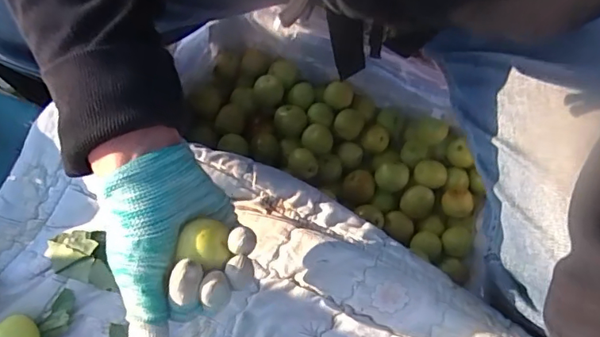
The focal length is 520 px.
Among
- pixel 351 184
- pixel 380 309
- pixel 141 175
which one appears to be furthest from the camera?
pixel 351 184

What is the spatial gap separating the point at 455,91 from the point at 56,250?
1.183 ft

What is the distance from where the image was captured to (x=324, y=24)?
2.002 ft

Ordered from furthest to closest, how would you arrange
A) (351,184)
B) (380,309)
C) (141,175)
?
(351,184) → (380,309) → (141,175)

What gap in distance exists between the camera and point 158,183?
30.5cm

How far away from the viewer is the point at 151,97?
0.318 m

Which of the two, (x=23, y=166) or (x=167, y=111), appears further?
(x=23, y=166)

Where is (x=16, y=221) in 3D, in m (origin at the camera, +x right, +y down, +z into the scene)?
(-0.226, 0.043, 0.414)

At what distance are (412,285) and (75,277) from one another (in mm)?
257

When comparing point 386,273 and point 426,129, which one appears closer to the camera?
point 386,273

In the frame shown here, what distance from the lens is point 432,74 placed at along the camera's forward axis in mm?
587

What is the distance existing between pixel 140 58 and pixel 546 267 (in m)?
0.289

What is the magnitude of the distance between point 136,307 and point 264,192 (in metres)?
0.163

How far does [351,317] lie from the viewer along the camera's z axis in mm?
393

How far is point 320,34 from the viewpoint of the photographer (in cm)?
61.7

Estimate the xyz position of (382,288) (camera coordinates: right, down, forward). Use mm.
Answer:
(62, 91, 392)

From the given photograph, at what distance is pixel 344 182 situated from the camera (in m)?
0.621

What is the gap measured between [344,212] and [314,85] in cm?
27.6

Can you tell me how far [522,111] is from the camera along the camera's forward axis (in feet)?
1.286

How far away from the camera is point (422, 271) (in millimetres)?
409

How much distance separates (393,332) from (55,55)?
295mm

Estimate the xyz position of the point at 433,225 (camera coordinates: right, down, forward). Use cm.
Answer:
(15.5, 6.7, 60.8)

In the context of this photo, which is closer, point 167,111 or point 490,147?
point 167,111
